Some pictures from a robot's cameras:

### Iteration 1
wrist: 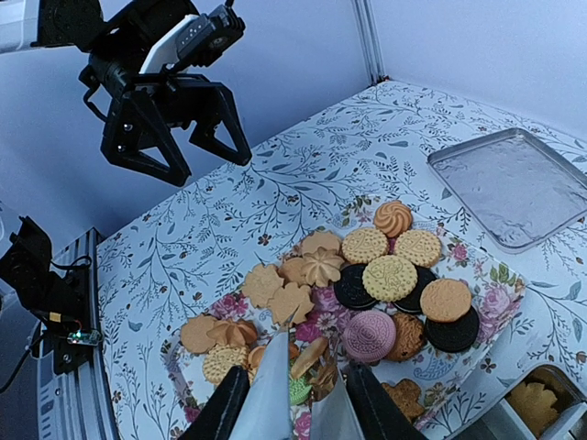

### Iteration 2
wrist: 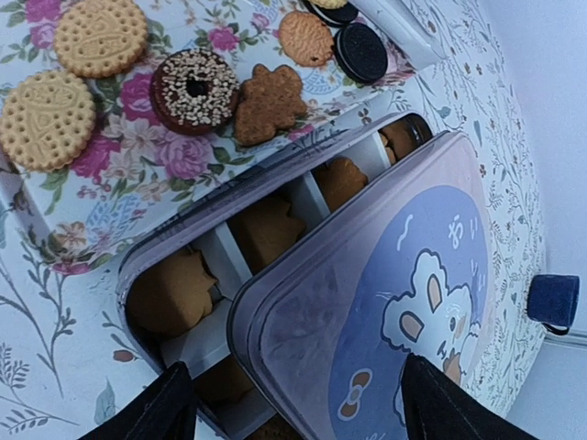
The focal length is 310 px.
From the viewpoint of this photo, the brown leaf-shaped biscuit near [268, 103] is 0.158 m away.
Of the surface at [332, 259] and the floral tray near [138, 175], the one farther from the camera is the floral tray near [138, 175].
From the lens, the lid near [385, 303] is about 0.120 m away.
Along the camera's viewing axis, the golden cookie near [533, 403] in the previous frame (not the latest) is 0.143 m out.
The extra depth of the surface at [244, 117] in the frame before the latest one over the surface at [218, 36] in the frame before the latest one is 0.403 m.
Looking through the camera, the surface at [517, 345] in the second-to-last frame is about 0.195 m away.
